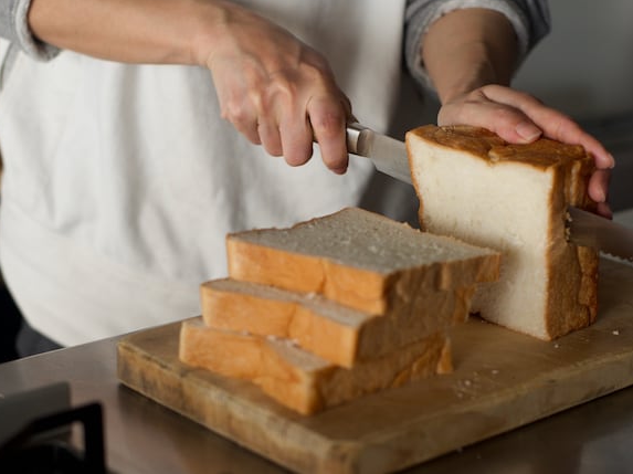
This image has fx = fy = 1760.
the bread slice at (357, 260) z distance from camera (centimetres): 98.9
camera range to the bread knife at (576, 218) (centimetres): 105.8
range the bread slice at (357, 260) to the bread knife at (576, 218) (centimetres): 15.5
